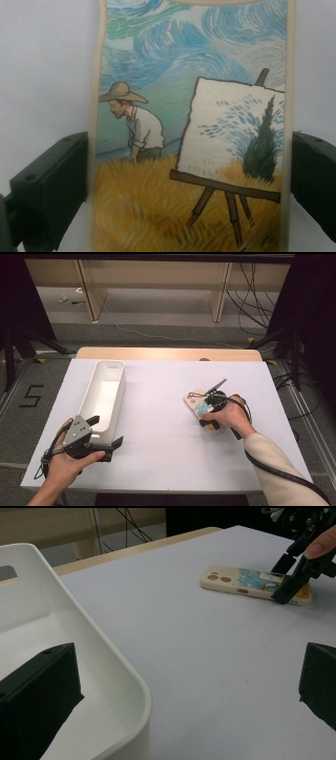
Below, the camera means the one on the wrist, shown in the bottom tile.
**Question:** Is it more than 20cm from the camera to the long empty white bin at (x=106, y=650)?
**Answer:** no

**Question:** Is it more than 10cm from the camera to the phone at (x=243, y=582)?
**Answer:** yes

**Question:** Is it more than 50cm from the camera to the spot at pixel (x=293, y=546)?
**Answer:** no

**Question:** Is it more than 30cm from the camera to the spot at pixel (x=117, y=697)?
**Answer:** no

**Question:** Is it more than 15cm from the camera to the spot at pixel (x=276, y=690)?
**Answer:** yes

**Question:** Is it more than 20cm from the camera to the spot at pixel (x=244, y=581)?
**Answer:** yes

